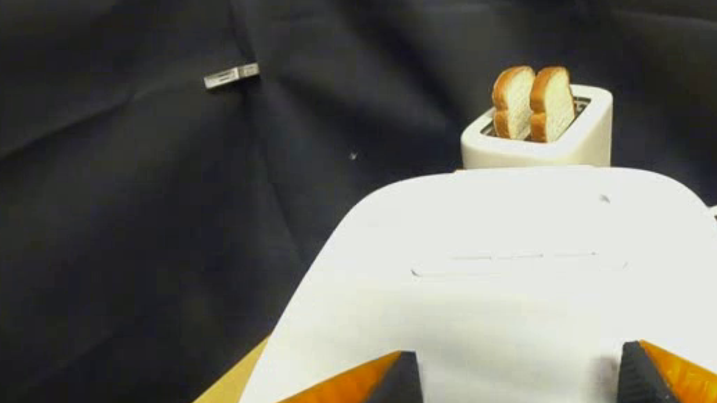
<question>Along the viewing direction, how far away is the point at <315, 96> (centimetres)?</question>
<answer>That's 81.2 centimetres.</answer>
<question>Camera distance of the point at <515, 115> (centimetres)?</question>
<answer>Estimated at 42.7 centimetres.</answer>
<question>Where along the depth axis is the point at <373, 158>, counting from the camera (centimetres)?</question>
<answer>It's 83.2 centimetres away.</answer>
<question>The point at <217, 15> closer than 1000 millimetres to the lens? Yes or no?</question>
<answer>Yes</answer>
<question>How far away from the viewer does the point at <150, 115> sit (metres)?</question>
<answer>Somewhere near 0.715 metres.</answer>
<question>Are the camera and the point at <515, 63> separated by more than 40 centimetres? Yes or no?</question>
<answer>Yes</answer>
